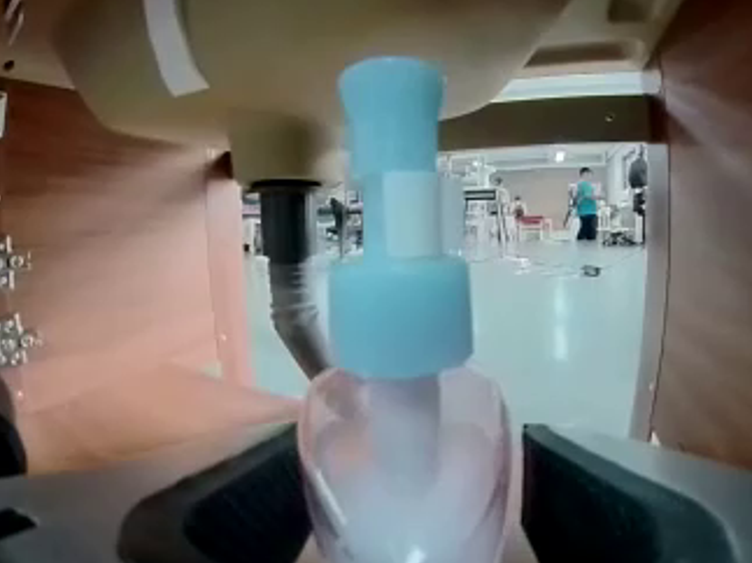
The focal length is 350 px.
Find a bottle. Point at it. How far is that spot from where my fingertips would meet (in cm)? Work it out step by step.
Where the fingertips would meet: at (395, 421), depth ≈ 10.7 cm
Bottle: at (406, 450), depth ≈ 6.5 cm
Forward = object depth - fingertip depth = 6.5 - 10.7 = -4.2 cm
Right of the fingertips ≈ 0.5 cm
Down from the fingertips ≈ -1.5 cm
Distance = √(forward² + right² + down²) = √((-4.2)² + 0.5² + (-1.5)²) = 4.5 cm
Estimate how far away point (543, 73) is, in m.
0.342
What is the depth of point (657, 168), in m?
0.277
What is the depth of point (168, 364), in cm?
37.9
